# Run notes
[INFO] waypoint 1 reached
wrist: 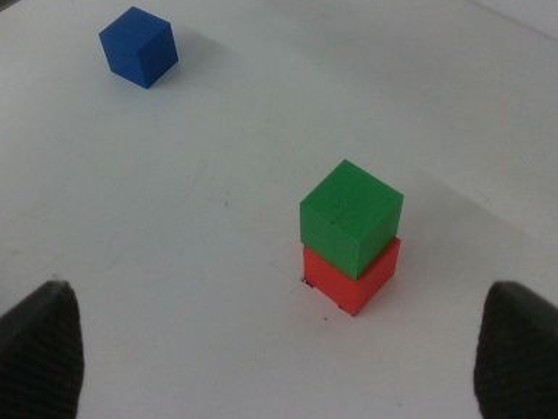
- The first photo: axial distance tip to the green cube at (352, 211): 28.1 centimetres
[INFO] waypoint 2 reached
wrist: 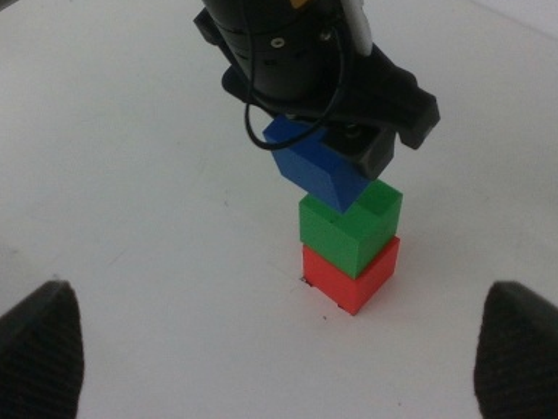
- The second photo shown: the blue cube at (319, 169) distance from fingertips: 24.8 centimetres
